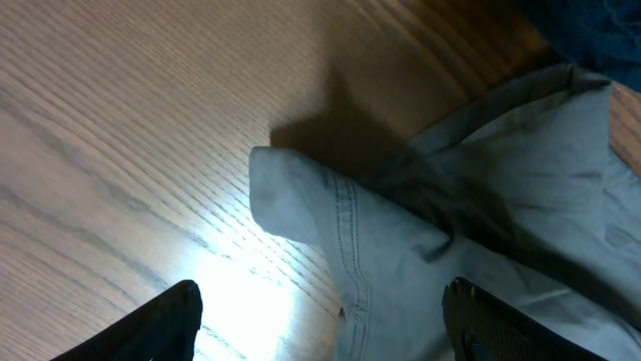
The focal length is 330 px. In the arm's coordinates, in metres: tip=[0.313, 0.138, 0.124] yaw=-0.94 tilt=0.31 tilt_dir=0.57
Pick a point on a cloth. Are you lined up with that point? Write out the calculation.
Cloth: pixel (499, 206)
Where the gripper would land: (318, 211)
Error right in the picture ≈ 0.128 m
Error up in the picture ≈ -0.002 m
Picture right, in the arm's axes = (cos(yaw), sin(yaw)) = (cos(-0.94), sin(-0.94)) = (0.590, -0.808)
Picture up, in the arm's axes = (-sin(yaw), cos(yaw)) = (0.808, 0.590)
Move = error right · picture right + error up · picture up = 0.128 · (0.590, -0.808) + (-0.002) · (0.808, 0.590) = (0.074, -0.105) m
New position = tip + move = (0.313, 0.138) + (0.074, -0.105) = (0.387, 0.033) m
Length of the move = √(0.074² + (-0.105)²) = 0.128 m
Lined up (within 0.02 m)? 0.128 ≥ 0.02, so no
